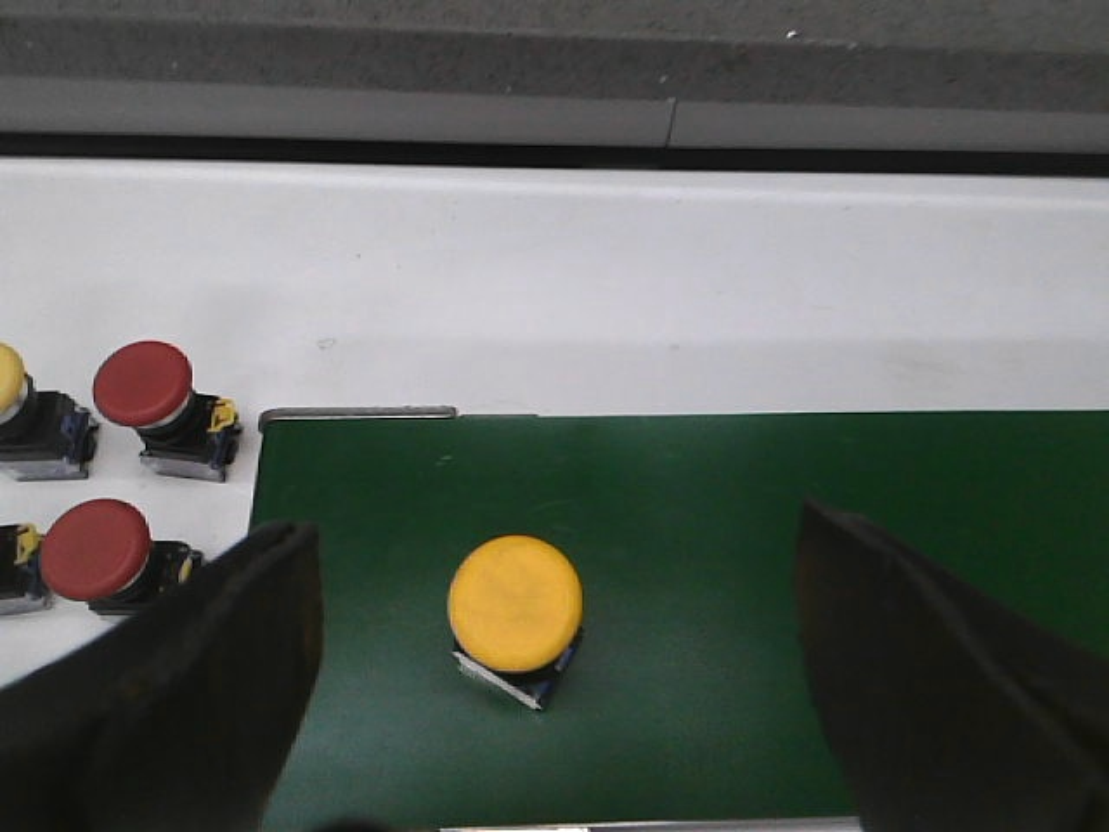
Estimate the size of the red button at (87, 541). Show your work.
True size ≈ 3.6 cm
Edge pixels: (62, 516), (129, 583)
Size in the image = √((129 - 62)² + (583 - 516)²) = 95 px
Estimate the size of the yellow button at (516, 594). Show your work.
True size ≈ 3.9 cm
Edge pixels: (516, 536), (516, 671)
Size in the image = 671 - 536 = 135 px
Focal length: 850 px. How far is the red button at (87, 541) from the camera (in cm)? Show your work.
Distance = focal length · true size / size in the image = 850 · 3.6 / 95 = 32.2 cm
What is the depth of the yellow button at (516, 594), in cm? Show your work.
Distance = focal length · true size / size in the image = 850 · 3.9 / 135 = 24.6 cm
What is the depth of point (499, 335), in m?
0.44
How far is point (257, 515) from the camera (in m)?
0.33
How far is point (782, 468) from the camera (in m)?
0.34
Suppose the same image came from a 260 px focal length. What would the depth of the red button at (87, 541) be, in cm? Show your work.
Distance = focal length · true size / size in the image = 260 · 3.6 / 95 = 9.9 cm
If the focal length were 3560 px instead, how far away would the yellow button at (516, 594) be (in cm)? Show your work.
Distance = focal length · true size / size in the image = 3560 · 3.9 / 135 = 102.8 cm
